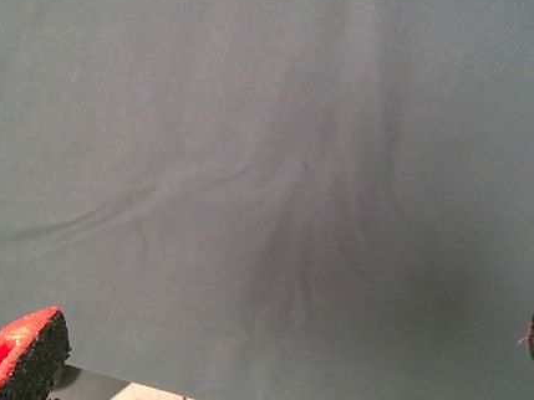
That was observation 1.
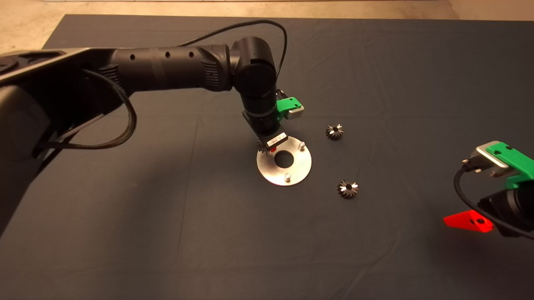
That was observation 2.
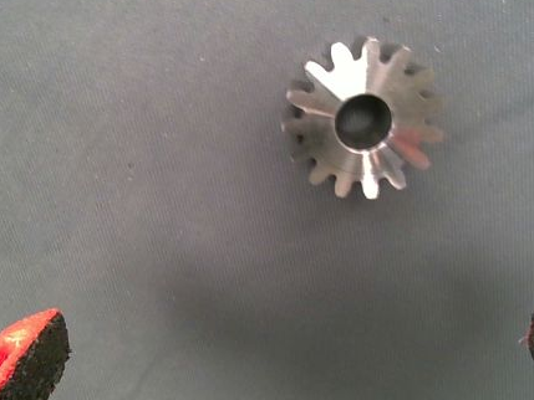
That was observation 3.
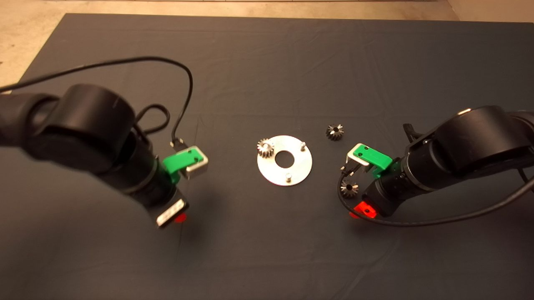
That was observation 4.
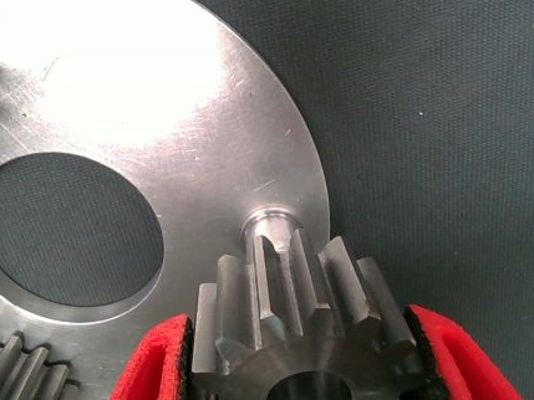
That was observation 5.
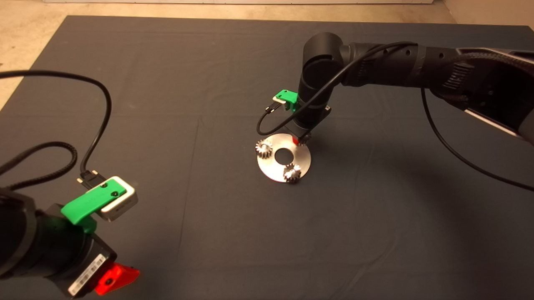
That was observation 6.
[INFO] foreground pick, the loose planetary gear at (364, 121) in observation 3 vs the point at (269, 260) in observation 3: The loose planetary gear at (364, 121) in observation 3
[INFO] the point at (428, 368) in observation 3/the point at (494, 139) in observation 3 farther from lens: The point at (428, 368) in observation 3
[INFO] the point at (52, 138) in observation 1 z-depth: 9 in
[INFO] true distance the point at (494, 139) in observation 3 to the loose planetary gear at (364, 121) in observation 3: 2 in
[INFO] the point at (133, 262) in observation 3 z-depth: 7 in
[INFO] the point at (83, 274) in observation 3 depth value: 7 in
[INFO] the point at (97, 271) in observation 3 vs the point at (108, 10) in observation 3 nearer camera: The point at (108, 10) in observation 3
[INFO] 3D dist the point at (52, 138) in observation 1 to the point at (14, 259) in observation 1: 3 in
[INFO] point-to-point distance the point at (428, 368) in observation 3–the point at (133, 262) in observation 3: 4 in
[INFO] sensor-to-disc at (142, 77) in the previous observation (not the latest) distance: 4 in
